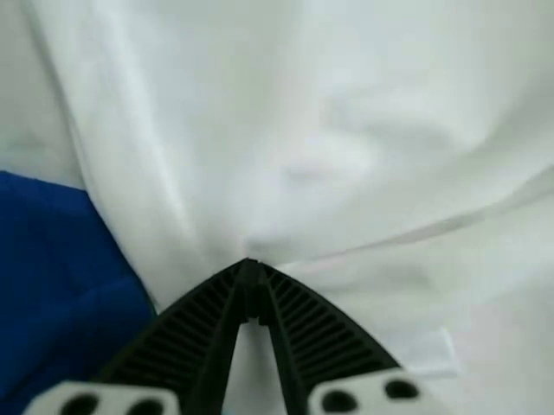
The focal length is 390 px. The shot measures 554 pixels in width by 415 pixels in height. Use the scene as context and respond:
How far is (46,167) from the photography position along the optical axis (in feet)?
0.396

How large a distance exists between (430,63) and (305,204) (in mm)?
53

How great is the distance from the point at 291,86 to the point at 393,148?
0.035m

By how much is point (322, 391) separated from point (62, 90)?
10.7 cm

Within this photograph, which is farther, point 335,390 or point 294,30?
point 294,30

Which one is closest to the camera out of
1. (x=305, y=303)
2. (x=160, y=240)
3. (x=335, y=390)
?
(x=335, y=390)

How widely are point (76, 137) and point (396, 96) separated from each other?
0.095 m

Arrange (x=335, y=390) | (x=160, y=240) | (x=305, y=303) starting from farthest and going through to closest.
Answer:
(x=160, y=240) → (x=305, y=303) → (x=335, y=390)

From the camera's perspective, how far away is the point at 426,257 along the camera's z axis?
12.2 centimetres

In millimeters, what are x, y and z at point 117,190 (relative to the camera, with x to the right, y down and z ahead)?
(-49, -5, 120)

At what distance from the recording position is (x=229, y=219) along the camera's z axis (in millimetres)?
122

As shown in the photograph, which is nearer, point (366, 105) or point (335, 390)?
point (335, 390)

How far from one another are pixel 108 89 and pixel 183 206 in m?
0.040

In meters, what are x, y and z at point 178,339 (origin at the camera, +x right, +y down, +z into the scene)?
(-0.023, 0.031, 0.090)

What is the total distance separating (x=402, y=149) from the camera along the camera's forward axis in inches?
4.56

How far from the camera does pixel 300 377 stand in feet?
0.265

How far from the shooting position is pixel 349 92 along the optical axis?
11.1cm

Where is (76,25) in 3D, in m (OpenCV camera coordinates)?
(-0.056, -0.051, 0.110)

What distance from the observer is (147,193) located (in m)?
0.120

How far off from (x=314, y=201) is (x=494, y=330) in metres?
0.070

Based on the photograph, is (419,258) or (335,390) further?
(419,258)

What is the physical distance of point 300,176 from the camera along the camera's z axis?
0.387 ft

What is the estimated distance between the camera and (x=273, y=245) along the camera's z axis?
0.409ft
